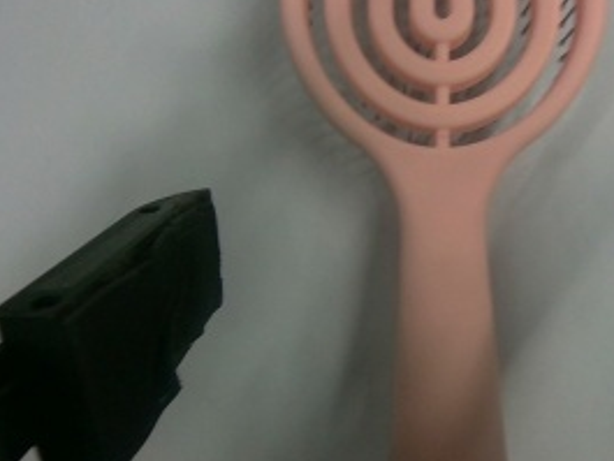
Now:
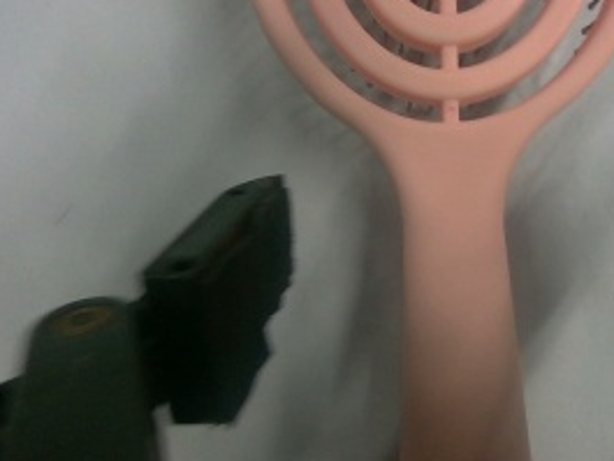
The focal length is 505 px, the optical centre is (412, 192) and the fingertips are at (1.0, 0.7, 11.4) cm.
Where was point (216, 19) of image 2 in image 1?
[253, 61]
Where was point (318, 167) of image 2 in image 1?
[333, 186]
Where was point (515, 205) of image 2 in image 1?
[501, 221]
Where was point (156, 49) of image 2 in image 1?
[200, 85]
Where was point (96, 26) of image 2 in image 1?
[152, 66]
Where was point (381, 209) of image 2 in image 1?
[386, 223]
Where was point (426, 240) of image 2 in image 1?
[418, 252]
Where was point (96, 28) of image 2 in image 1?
[152, 67]
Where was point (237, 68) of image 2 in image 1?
[267, 101]
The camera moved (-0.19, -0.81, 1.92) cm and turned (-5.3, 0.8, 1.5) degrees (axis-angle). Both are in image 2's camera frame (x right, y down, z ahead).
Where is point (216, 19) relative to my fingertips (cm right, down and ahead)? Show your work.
In image 1: (253, 61)
Lens distortion: small
With the camera's turn undone = (253, 61) rotated by (5.3, -0.8, -1.5) degrees = (236, 14)
Shift in x = 236 - 216 = 20 px
Pixels from centre = 236 - 412 = -176 px
Depth = (focal length * move right - pixels from centre * move ahead) / shift = (505 * (-0.19) - (-176) * 1.92) / 20 = (-95.95 - (-337.92)) / 20 = 241.97 / 20 = 12.1 cm
Right of the camera = (x - centre x) * depth / focal length = (216 - 412) * 12.1 / 505 = -4.7 cm
Down from the camera = (y - centre y) * depth / focal length = (19 - 192) * 12.1 / 505 = -4.1 cm
From the fingertips = (right, down, depth) - fingertips = (-4.7, -4.1, 12.1) - (1.0, 0.7, 11.4) = (-5.7, -4.8, 0.7) cm
Would the fingertips close on that exact spot? no
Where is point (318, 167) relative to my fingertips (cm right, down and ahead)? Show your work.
In image 1: (333, 186)
Lens distortion: small
With the camera's turn undone = (333, 186) rotated by (5.3, -0.8, -1.5) degrees = (325, 141)
Shift in y = 141 - 167 = -26 px
Pixels from centre = 141 - 192 = -51 px
Depth = (focal length * move down - pixels from centre * move ahead) / shift = (505 * (-0.81) - (-51) * 1.92) / (-26) = (-409.05 - (-97.92)) / (-26) = -311.13 / (-26) = 12.0 cm
Right of the camera = (x - centre x) * depth / focal length = (318 - 412) * 12.0 / 505 = -2.2 cm
Down from the camera = (y - centre y) * depth / focal length = (167 - 192) * 12.0 / 505 = -0.6 cm
From the fingertips = (right, down, depth) - fingertips = (-2.2, -0.6, 12.0) - (1.0, 0.7, 11.4) = (-3.2, -1.3, 0.6) cm
Would the fingertips close on that exact spot? maybe
